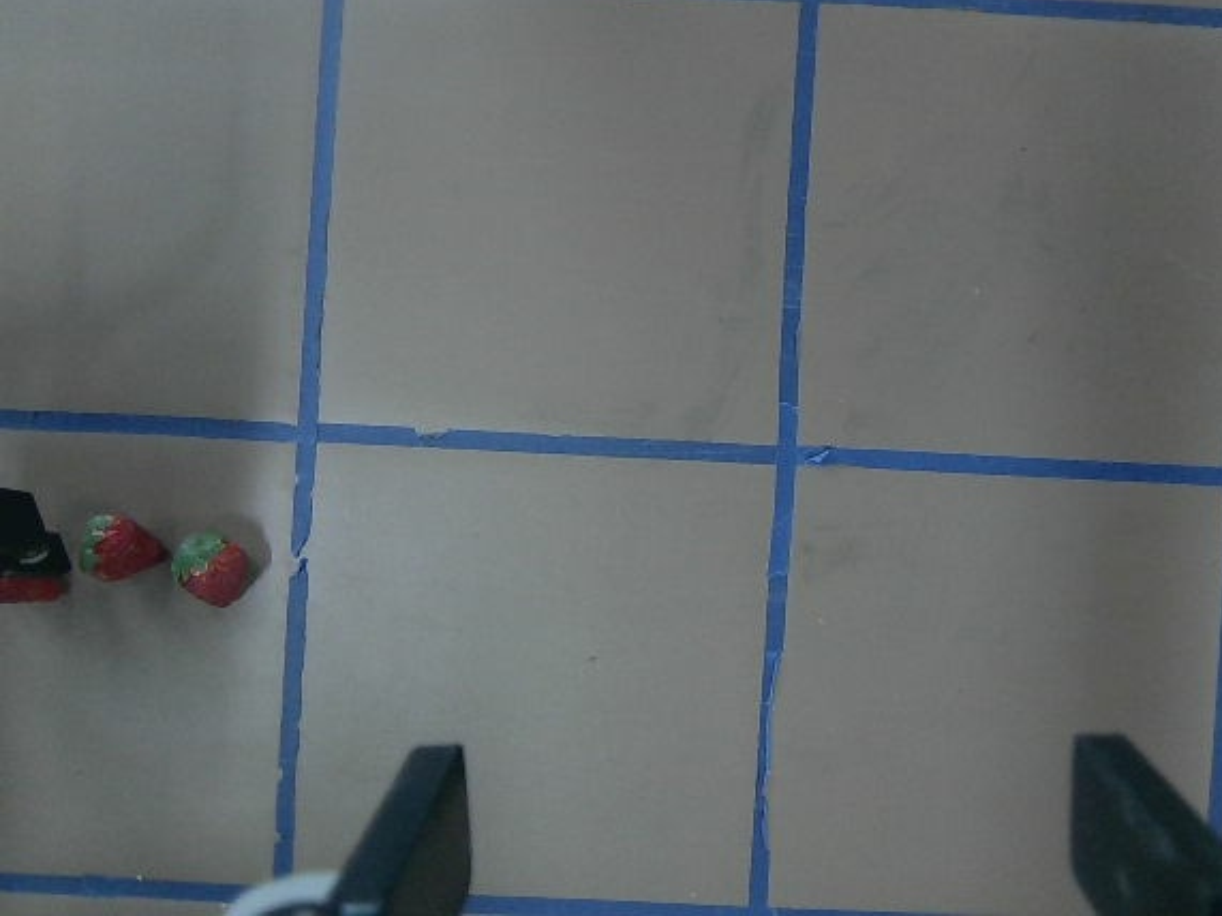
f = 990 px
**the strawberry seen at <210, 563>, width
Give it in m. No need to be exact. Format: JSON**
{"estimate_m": 0.04}

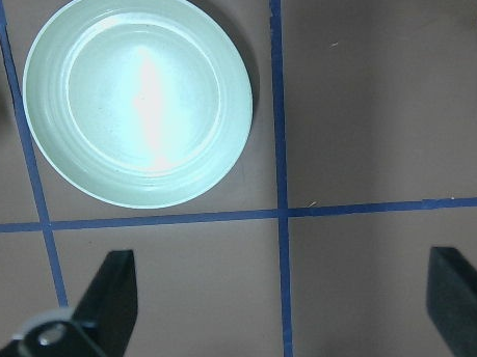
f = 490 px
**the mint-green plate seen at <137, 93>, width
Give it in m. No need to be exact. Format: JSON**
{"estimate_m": 0.20}

